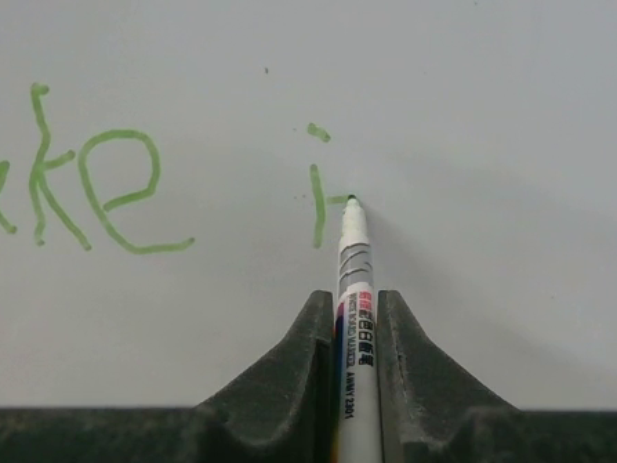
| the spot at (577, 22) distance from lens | 18.6 centimeters |
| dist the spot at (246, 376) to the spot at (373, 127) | 13.2 centimeters |
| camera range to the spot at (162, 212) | 22.6 centimeters |
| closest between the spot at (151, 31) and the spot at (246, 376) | the spot at (246, 376) |
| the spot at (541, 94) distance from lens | 19.5 centimeters |
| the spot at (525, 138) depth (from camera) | 20.1 centimeters |
